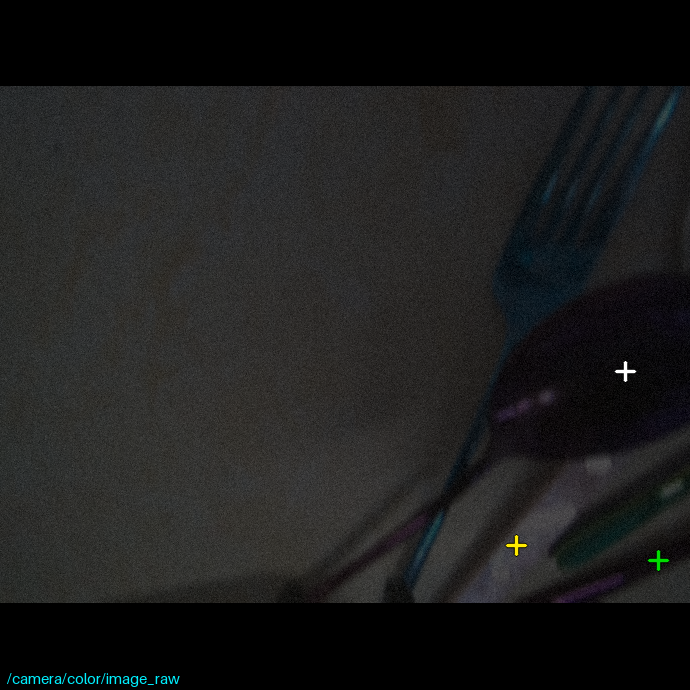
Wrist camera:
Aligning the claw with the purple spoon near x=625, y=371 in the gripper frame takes 2 inches right and 2 inches up.
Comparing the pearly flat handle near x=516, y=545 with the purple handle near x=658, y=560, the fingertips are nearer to the pearly flat handle.
